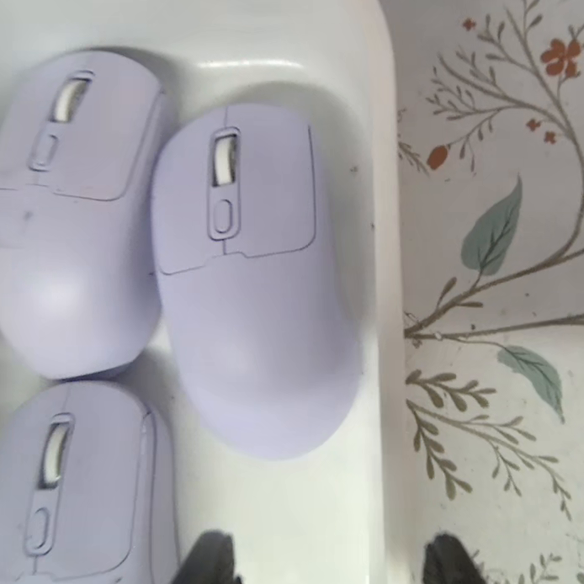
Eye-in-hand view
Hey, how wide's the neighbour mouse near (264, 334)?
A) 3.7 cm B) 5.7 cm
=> B) 5.7 cm
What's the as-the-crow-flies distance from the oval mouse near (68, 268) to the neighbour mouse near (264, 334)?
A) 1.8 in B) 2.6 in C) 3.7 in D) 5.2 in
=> B) 2.6 in
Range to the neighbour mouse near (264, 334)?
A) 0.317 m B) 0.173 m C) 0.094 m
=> B) 0.173 m
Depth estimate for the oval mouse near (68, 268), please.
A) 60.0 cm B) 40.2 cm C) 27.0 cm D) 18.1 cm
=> D) 18.1 cm
